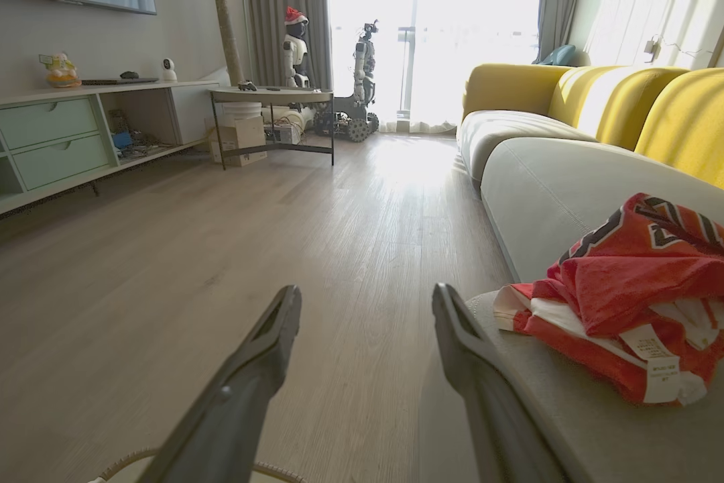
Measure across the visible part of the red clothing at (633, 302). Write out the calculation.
Physical size ≈ 14.2 cm
Edge pixels: (595, 371), (687, 208)
Size in pixels = √((687 - 595)² + (371 - 208)²) = 187 px
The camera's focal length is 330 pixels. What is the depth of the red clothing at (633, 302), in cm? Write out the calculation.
Distance = focal length · physical size / size in pixels = 330 · 14.2 / 187 = 25.1 cm
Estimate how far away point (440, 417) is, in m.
0.375
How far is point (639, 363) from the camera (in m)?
0.239
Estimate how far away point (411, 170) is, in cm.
232.5
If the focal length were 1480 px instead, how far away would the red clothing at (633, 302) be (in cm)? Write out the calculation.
Distance = focal length · physical size / size in pixels = 1480 · 14.2 / 187 = 112.4 cm
